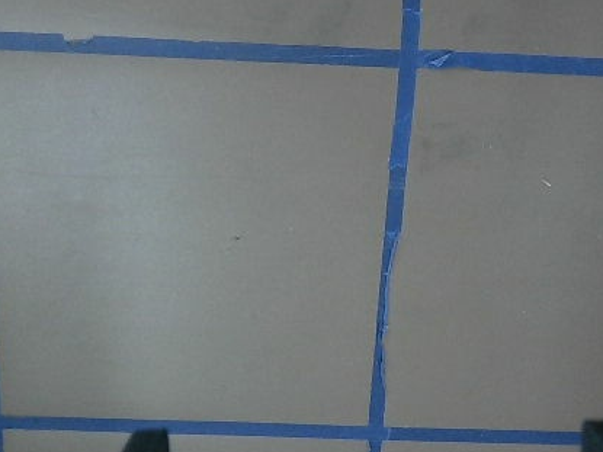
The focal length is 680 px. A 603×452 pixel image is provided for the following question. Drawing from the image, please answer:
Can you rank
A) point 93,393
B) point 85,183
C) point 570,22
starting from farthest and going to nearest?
point 93,393 → point 85,183 → point 570,22

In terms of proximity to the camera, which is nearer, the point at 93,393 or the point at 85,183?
the point at 85,183

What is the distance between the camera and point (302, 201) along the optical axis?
39.2 centimetres

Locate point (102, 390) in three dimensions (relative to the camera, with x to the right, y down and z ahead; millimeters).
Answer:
(-124, 102, 430)

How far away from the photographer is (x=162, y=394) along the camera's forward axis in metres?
0.431

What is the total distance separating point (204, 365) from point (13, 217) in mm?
143

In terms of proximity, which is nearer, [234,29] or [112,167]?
[234,29]

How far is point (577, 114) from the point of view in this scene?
37.6cm

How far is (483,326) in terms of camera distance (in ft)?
1.365

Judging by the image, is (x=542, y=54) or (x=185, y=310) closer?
(x=542, y=54)

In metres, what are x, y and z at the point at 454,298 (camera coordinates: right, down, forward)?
(0.093, 0.044, 0.410)

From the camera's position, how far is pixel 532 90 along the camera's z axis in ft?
1.222

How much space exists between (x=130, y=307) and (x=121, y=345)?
0.026m

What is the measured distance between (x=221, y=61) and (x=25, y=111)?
113mm

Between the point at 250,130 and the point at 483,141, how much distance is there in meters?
0.132

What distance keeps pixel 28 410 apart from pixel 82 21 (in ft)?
0.798

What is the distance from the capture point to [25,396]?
1.413ft

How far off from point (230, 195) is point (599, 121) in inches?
8.47

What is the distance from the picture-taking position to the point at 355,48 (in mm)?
366

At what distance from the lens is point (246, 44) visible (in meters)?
0.365

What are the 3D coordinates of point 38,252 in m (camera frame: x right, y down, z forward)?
(-0.154, 0.015, 0.402)

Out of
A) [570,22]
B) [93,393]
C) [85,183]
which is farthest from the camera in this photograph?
[93,393]

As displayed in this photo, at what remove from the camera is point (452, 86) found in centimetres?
37.2
